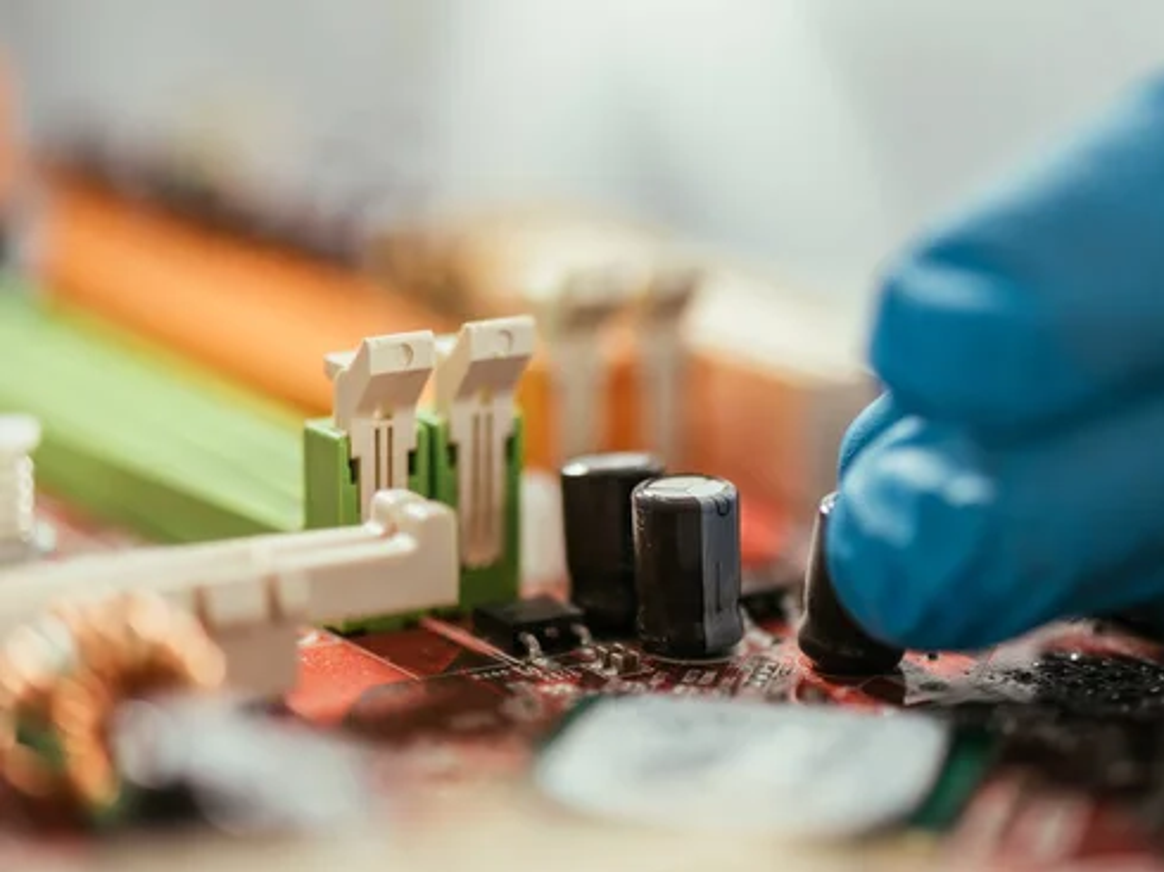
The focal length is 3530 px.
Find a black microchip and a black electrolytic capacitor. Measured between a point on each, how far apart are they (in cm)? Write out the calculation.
Black microchip: at (530, 626), depth ≈ 25.7 cm
Black electrolytic capacitor: at (687, 566), depth ≈ 25.4 cm
Offset across the image ≈ 1.2 cm
Depth offset = 25.7 − 25.4 = 0.3 cm
Distance = √(offset across the image² + depth offset²) = √(1.2² + 0.3²) = 1.2 cm
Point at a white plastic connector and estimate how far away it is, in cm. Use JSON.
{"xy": [483, 421], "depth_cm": 27.0}
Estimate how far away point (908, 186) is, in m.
0.351
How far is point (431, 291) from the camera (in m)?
0.349
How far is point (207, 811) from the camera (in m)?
0.210
